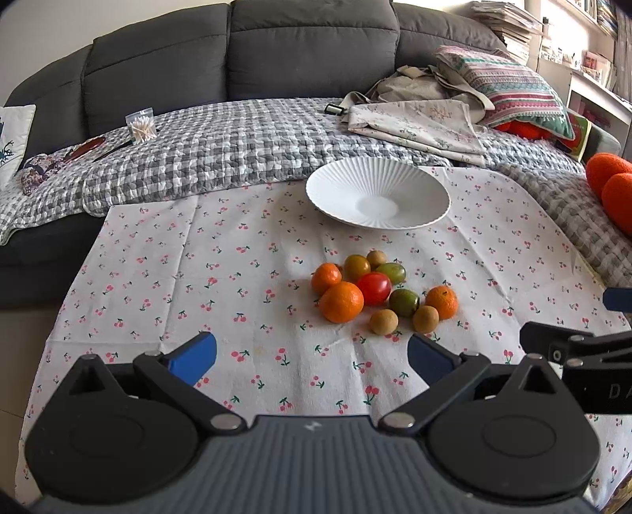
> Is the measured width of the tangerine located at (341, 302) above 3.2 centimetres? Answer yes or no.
Yes.
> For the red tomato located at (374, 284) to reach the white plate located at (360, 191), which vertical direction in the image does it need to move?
Up.
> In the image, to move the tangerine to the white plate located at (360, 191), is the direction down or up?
Up.
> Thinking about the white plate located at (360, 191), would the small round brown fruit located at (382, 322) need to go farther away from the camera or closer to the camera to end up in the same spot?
Farther.
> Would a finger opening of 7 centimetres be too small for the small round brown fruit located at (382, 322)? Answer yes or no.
No.
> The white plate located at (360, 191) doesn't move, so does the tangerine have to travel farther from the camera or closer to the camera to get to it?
Farther.
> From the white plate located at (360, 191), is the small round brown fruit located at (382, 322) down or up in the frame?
Down.
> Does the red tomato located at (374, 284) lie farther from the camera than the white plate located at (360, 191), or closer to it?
Closer.
